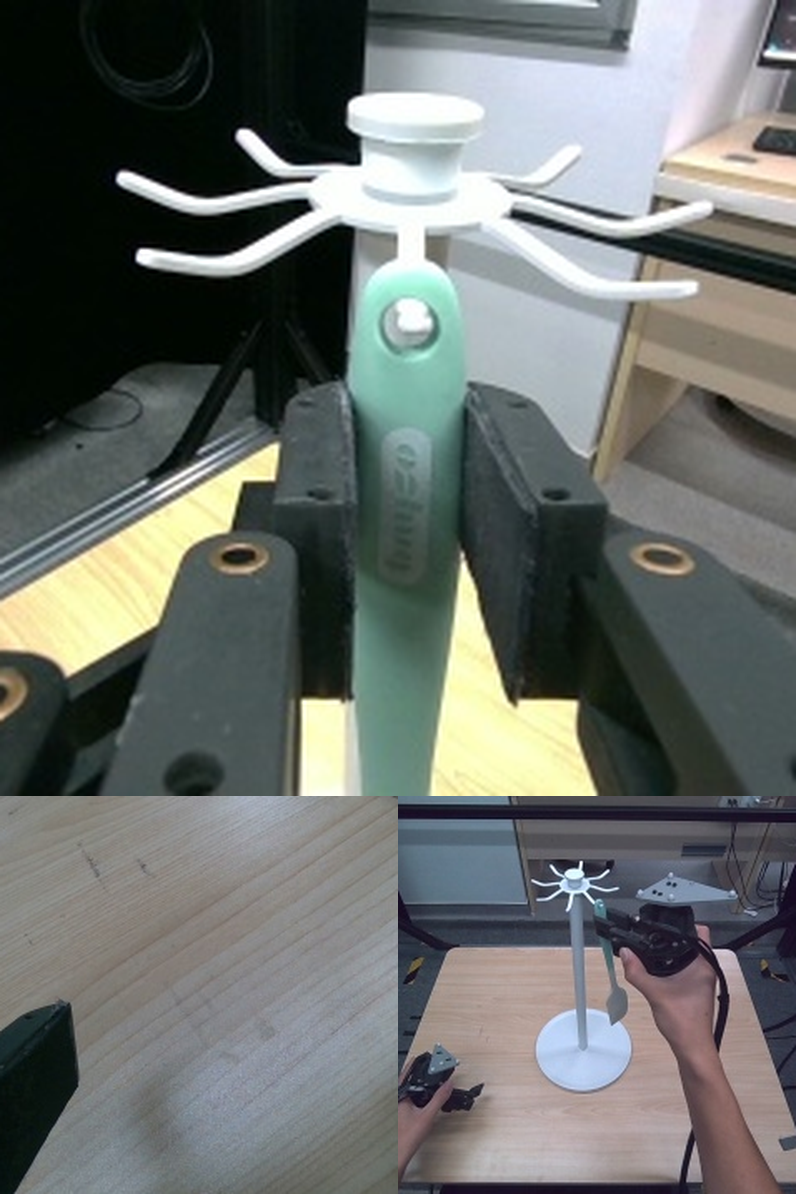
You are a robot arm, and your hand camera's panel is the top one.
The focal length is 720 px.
### whats closer to the camera the green spatula at (406, 498) or point (575, 48)
The green spatula at (406, 498).

### Compute the depth difference, point (658, 505) minus point (459, 426).
Approximately 1.6 meters.

### Is the camera closer to point (618, 638) than to point (28, 127)? (yes/no)
Yes.

